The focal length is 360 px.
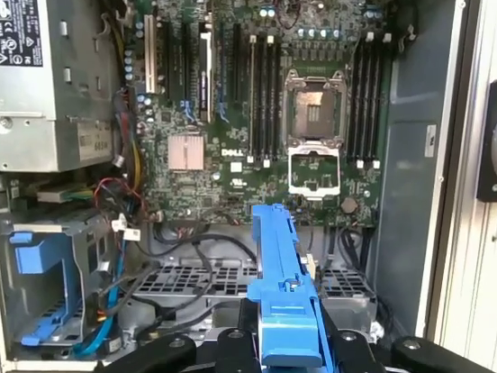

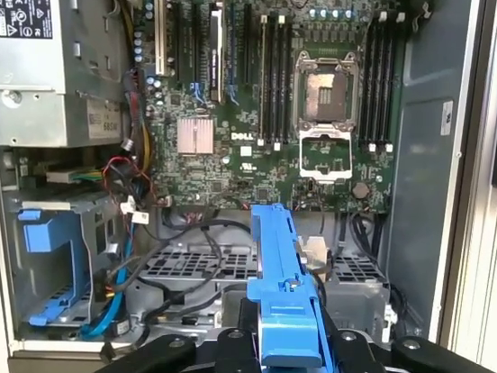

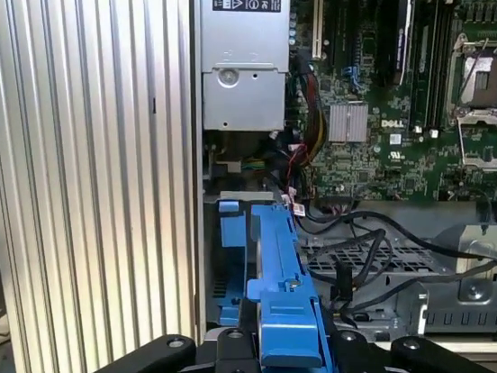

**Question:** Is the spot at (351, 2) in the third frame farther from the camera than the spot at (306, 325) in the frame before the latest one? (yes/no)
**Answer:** Yes

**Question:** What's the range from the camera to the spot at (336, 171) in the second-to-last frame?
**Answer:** Approximately 18.0 in

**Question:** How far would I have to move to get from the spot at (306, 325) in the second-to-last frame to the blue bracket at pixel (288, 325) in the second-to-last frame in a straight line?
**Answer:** Approximately 0.2 in

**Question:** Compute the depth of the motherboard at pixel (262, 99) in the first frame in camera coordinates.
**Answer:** Approximately 17.5 in

